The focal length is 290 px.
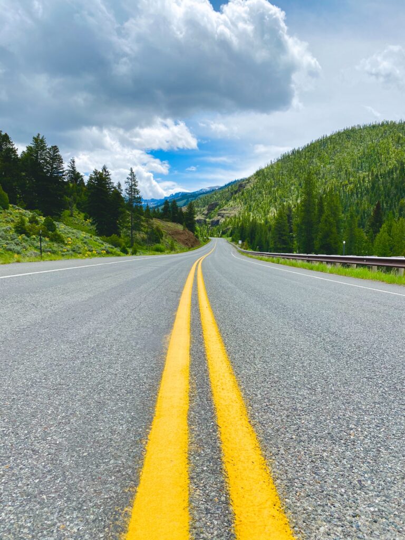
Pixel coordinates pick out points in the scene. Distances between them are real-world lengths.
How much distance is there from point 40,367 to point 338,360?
224cm

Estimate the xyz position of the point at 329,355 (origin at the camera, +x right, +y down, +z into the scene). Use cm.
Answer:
(106, 71, 240)

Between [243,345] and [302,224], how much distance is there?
6021cm

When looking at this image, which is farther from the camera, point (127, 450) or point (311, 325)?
point (311, 325)

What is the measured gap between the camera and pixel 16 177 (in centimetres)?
4125

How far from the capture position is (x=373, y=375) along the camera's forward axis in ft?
6.57

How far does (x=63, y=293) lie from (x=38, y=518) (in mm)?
4608

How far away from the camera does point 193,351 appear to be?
245 cm

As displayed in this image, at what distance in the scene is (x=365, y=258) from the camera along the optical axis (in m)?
12.1

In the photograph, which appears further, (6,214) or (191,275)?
(6,214)

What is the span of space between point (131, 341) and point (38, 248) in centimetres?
1720

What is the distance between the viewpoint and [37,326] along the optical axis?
120 inches

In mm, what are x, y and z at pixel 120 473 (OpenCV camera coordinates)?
(-303, 750, 1060)

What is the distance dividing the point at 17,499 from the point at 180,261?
17.9m

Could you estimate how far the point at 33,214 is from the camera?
71.8 ft

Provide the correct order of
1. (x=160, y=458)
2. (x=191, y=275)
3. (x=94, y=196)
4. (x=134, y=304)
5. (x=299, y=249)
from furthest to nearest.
1. (x=299, y=249)
2. (x=94, y=196)
3. (x=191, y=275)
4. (x=134, y=304)
5. (x=160, y=458)

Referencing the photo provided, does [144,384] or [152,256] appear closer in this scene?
[144,384]

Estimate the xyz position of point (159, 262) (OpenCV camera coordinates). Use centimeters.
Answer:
(-233, -41, 1554)

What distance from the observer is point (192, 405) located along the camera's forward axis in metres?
1.54

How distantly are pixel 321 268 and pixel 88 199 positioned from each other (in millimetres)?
37575

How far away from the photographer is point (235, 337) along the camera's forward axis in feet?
9.46

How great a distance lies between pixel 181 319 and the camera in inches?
141

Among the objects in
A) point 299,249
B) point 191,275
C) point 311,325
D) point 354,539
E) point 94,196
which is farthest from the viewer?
point 299,249
